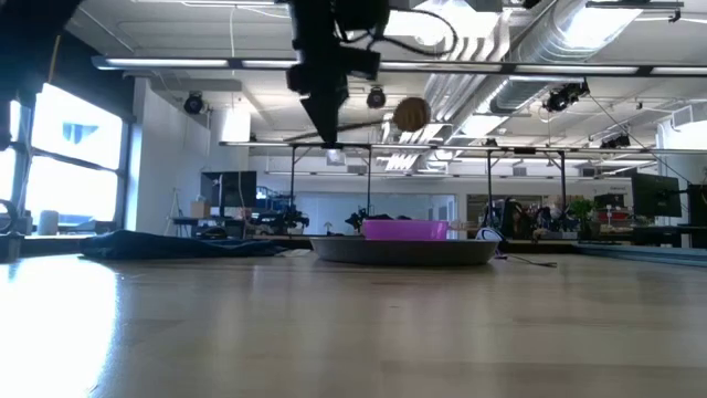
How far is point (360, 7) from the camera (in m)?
0.481
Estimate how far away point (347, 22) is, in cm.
49.9
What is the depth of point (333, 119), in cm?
49.7
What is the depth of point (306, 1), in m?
0.462
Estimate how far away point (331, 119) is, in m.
0.497
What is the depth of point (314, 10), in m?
0.464
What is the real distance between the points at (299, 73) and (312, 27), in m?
0.097
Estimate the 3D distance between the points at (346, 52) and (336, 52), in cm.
1.3
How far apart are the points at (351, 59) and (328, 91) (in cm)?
5.3
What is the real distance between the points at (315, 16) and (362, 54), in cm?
7.8
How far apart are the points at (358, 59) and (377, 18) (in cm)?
7.4
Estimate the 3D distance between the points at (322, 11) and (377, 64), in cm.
9.8
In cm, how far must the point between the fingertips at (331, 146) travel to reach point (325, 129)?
2.7
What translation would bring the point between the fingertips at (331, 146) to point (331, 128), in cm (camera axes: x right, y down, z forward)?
0.1, -2.2, -1.5
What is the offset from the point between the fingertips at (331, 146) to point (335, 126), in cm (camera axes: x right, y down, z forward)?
0.6, -2.5, -1.6
